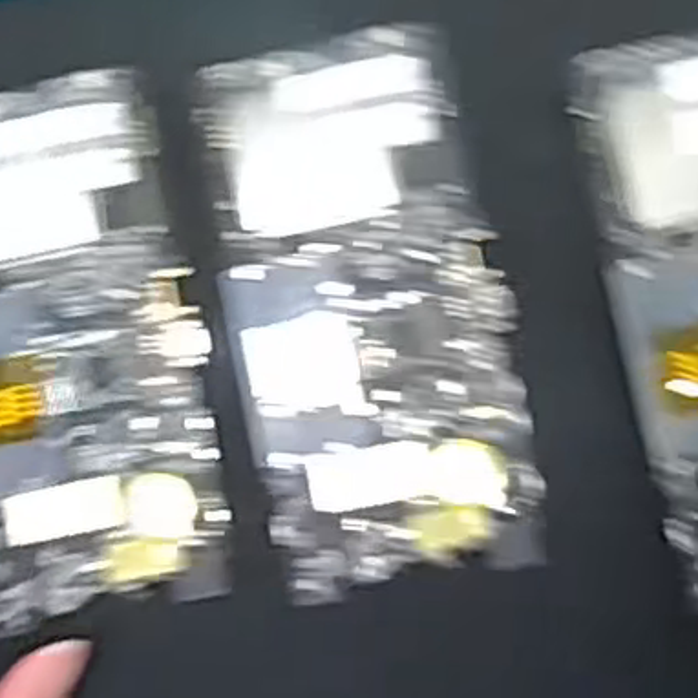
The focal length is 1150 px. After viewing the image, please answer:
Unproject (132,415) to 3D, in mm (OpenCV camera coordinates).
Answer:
(-63, 19, 332)

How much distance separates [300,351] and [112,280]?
0.06 m

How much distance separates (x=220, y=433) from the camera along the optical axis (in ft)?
1.08

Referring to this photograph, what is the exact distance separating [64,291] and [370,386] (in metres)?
0.09

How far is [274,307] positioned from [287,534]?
0.06 m

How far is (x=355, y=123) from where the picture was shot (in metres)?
0.33

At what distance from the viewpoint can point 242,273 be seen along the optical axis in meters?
0.33

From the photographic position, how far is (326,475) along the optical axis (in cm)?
32.4

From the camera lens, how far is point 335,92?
0.33 meters

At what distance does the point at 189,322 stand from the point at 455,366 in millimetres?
78

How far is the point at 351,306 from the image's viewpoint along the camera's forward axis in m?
0.33

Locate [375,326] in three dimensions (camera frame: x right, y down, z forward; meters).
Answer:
(0.007, -0.007, 0.327)

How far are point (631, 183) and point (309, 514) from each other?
130 mm

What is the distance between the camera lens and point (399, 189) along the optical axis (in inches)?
12.91

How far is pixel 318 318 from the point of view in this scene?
1.075 feet

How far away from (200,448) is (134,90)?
108 mm

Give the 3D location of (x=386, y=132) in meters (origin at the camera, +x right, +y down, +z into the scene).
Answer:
(0.011, -0.062, 0.327)

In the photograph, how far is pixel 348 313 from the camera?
328mm
